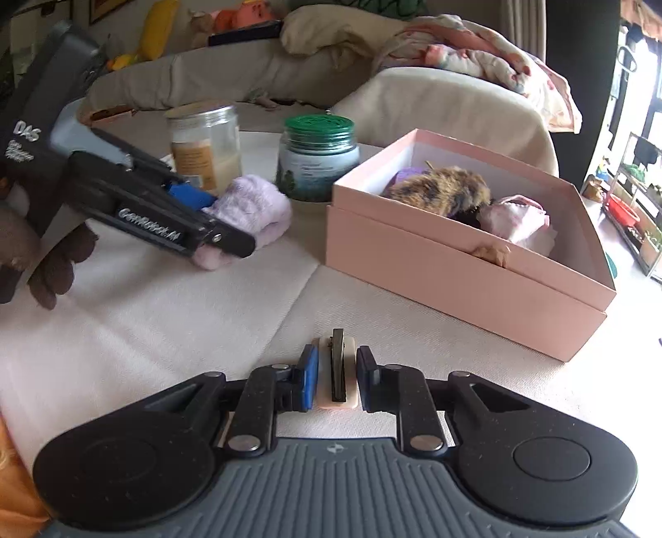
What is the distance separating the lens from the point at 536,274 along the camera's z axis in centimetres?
14.7

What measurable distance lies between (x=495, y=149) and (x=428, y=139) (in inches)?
4.90

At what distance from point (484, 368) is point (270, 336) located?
13.2 centimetres

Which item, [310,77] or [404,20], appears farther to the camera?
[310,77]

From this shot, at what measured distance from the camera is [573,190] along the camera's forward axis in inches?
9.63

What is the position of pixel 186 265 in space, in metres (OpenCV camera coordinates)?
(-0.118, -0.010, 0.222)

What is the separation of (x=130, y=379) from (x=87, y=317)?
77 mm

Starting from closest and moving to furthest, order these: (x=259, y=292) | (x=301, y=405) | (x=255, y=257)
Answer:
1. (x=301, y=405)
2. (x=259, y=292)
3. (x=255, y=257)

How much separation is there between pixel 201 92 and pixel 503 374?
1390mm

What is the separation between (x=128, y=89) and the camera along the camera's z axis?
1.127 metres

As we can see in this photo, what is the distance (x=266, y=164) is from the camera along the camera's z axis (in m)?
0.367

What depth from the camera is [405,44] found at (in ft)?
1.731

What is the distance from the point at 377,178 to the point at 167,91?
139.8 cm

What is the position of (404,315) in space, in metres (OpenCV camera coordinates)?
(0.044, 0.024, 0.196)

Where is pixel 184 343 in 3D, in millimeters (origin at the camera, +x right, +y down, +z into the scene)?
(-93, 40, 170)

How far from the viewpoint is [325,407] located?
136 millimetres

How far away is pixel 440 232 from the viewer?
168 mm

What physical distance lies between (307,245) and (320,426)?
14.7 centimetres

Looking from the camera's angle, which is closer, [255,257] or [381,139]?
[255,257]

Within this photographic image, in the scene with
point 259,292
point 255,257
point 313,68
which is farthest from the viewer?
point 313,68

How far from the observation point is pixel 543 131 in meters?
0.301

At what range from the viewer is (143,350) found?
16.2cm

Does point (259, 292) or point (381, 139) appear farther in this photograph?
point (381, 139)
